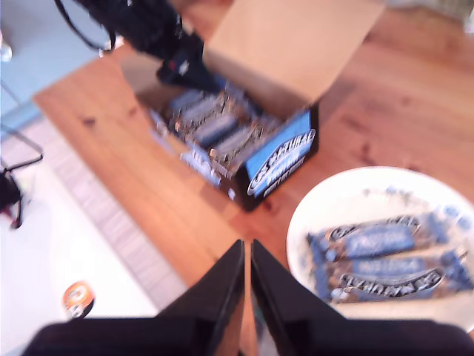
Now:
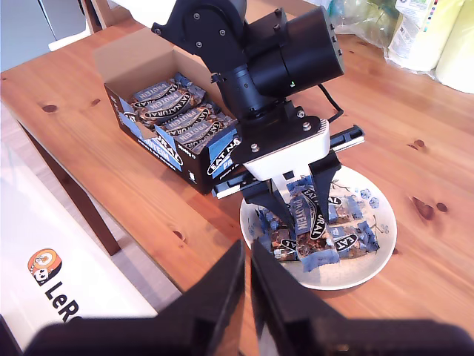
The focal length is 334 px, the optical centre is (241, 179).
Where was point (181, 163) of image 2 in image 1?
[218, 179]
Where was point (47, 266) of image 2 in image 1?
[80, 302]
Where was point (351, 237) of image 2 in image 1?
[435, 273]
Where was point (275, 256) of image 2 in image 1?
[334, 296]
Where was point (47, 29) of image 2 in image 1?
[97, 34]
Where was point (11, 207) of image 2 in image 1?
[48, 233]
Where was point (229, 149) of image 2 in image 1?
[273, 160]
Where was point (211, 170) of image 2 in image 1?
[252, 188]
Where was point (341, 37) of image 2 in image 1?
[406, 8]
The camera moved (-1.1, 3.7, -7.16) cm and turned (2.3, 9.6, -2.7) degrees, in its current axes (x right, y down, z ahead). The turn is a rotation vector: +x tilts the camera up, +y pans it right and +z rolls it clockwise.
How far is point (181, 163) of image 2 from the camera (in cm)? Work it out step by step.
Match in image 1: (218, 179)
Lens distortion: small
With the camera's turn undone = (218, 179) rotated by (-2.3, -9.6, 2.7) degrees = (160, 190)
Disparity in y = 190 - 163 = 27 px
Pixels from centre = 190 - 179 = 11 px
Depth = (focal length × move down - pixels from centre × move ahead) / disparity = (334 × 3.7 - 11 × (-7.16)) / 27 = (1235.8 - (-78.76)) / 27 = 1314.56 / 27 = 48.7 cm
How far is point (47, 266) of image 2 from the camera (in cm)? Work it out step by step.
Match in image 1: (80, 302)
Lens distortion: small
With the camera's turn undone = (80, 302) rotated by (-2.3, -9.6, 2.7) degrees = (-6, 321)
Disparity in y = 321 - 266 = 55 px
Pixels from centre = 321 - 179 = 142 px
Depth = (focal length × move down - pixels from centre × move ahead) / disparity = (334 × 3.7 - 142 × (-7.16)) / 55 = (1235.8 - (-1016.72)) / 55 = 2252.52 / 55 = 41.0 cm
